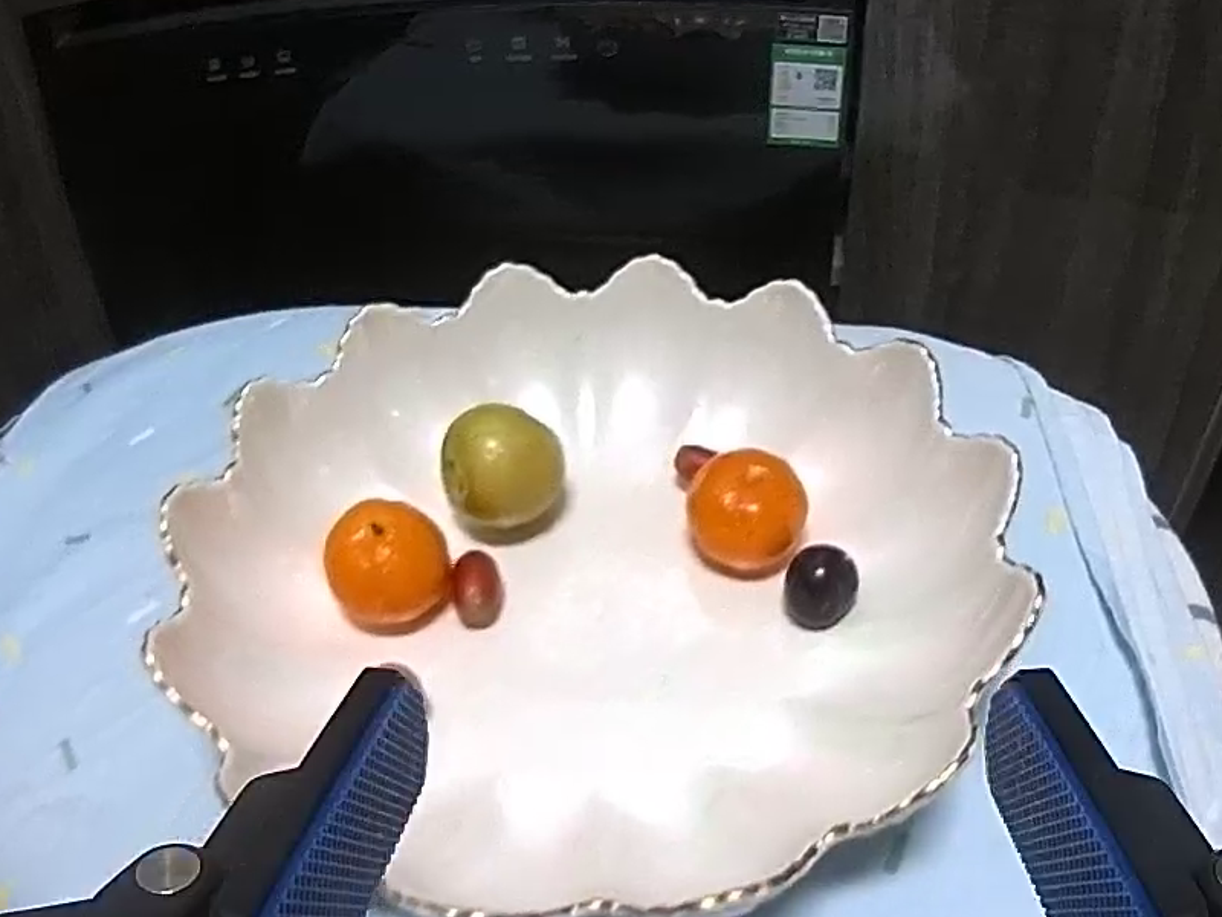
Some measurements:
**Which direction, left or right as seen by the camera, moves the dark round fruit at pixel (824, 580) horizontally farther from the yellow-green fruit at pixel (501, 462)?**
right

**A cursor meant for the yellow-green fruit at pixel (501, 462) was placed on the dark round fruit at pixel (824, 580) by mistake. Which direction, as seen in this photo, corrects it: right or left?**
left

